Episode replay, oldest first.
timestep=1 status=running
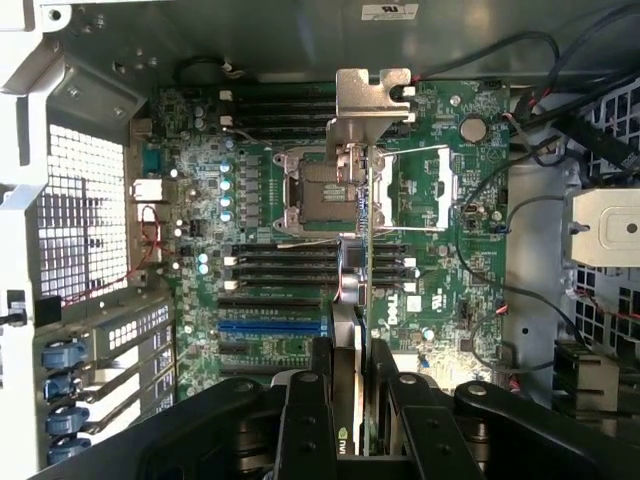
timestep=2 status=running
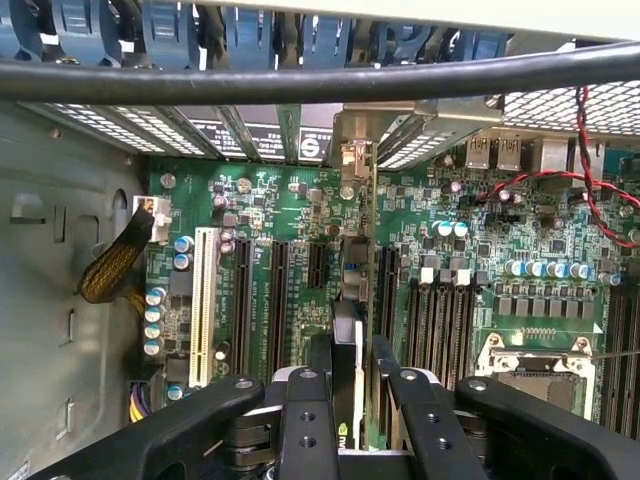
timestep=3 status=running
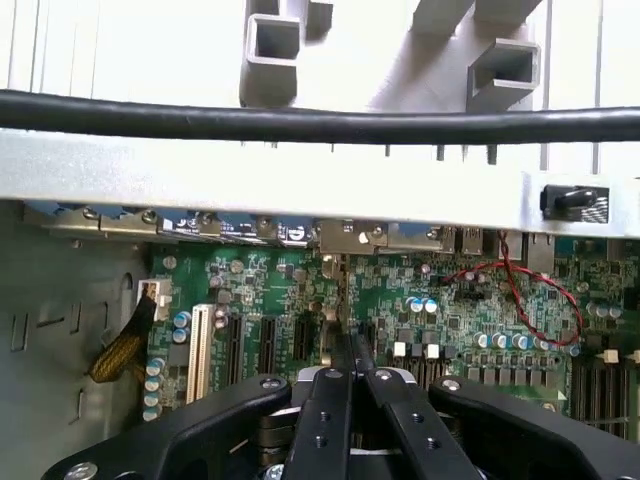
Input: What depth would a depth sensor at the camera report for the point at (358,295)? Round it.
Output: 25cm
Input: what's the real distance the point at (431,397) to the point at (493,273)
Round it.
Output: 17cm
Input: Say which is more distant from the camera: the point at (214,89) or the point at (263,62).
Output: The point at (214,89)
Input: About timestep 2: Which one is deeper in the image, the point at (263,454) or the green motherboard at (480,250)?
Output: The green motherboard at (480,250)
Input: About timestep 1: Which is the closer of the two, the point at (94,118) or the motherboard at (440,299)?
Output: The point at (94,118)
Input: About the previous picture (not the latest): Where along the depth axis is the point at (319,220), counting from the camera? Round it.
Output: 23cm
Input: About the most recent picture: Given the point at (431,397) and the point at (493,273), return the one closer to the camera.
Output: The point at (431,397)
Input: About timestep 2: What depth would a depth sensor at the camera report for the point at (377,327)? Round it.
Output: 23cm
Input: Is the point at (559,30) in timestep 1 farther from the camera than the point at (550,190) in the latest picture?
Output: Yes
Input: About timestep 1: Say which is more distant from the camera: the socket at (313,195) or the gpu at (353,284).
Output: The socket
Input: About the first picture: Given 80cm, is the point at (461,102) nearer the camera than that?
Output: Yes
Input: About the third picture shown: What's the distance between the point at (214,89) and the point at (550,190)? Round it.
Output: 23cm
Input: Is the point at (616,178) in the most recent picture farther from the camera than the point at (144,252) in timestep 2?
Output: No
